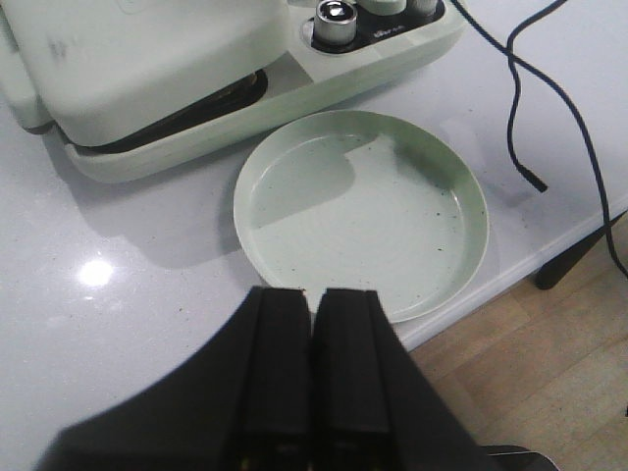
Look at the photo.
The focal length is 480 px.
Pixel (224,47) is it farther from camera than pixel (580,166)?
No.
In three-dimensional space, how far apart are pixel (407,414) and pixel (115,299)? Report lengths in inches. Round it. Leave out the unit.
11
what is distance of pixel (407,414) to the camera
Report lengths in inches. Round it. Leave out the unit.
3
